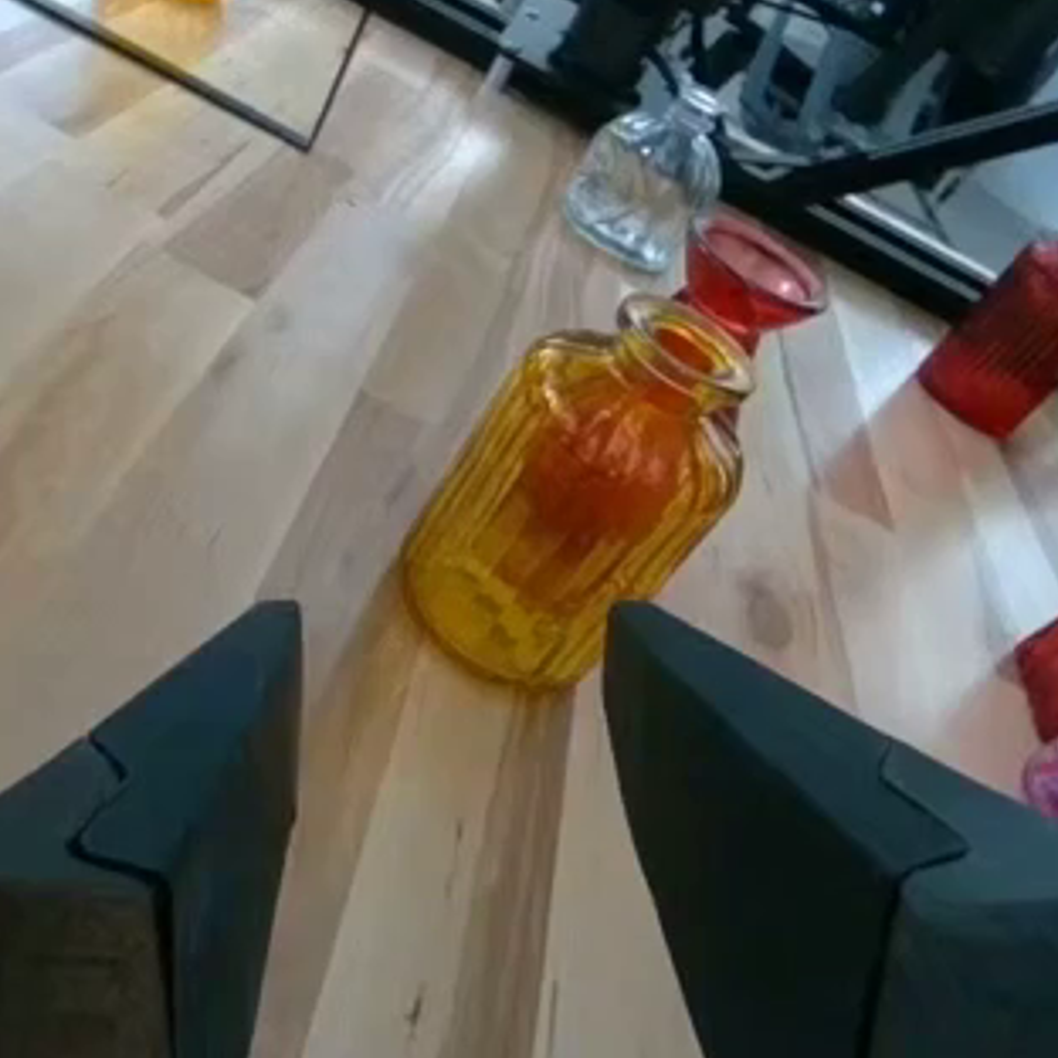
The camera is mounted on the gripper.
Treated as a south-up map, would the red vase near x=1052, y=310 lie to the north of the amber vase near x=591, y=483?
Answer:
no
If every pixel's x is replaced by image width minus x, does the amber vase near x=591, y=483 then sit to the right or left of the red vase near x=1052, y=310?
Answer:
right
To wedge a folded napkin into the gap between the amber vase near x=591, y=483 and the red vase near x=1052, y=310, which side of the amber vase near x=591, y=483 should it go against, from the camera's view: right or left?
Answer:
right
